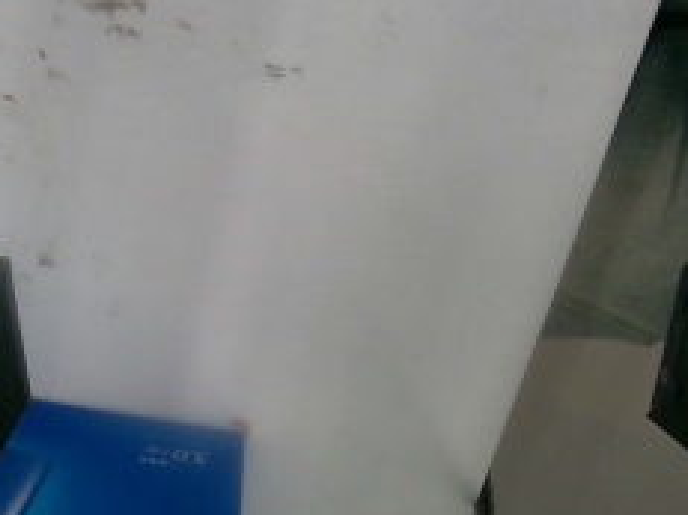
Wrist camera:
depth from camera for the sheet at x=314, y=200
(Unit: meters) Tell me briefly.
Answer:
Relative to the camera, the sheet at x=314, y=200 sits at a depth of 0.313 meters.
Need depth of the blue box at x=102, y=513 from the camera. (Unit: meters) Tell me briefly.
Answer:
The range from the camera to the blue box at x=102, y=513 is 0.273 meters.
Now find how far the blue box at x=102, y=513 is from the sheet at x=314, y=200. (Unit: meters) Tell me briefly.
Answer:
Straight-line distance, the sheet at x=314, y=200 to the blue box at x=102, y=513: 0.171 meters.
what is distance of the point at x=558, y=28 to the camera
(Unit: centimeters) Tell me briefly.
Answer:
The range from the camera to the point at x=558, y=28 is 30.1 centimeters.
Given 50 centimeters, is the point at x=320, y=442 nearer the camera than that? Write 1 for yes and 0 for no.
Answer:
1
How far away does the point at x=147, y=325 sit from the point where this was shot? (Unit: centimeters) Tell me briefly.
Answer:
From the lens, the point at x=147, y=325 is about 32.4 centimeters away.
